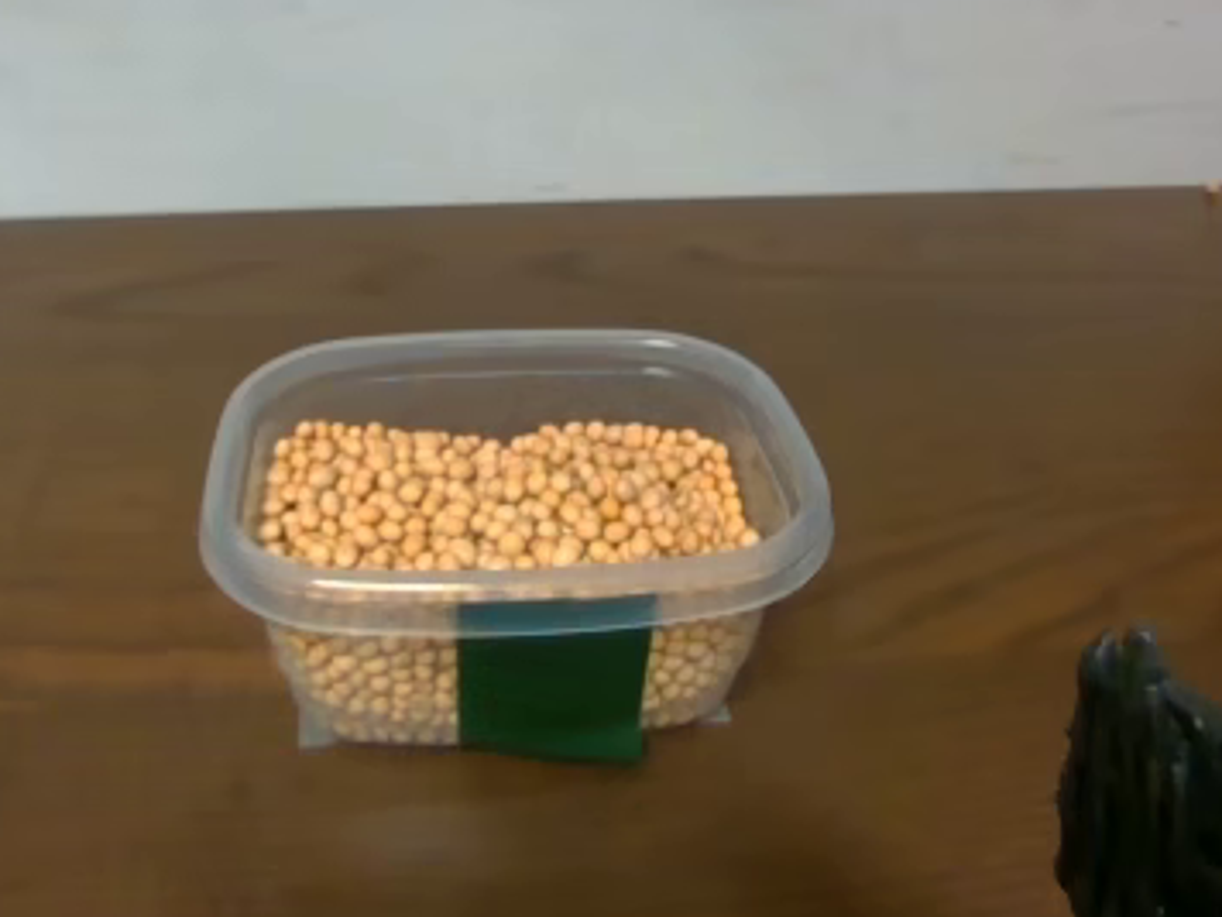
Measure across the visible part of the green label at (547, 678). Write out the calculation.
Actual size: about 4.5 cm
Edge pixels: (461, 678), (643, 678)
Apparent size = 643 - 461 = 182 px
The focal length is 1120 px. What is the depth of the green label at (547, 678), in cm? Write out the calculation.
Distance = focal length * actual size / apparent size = 1120 * 4.5 / 182 = 27.7 cm
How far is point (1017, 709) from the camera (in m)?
0.311
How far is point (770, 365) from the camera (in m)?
0.472
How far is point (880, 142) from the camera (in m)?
0.616
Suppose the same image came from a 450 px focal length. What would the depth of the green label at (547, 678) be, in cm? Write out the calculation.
Distance = focal length * actual size / apparent size = 450 * 4.5 / 182 = 11.1 cm
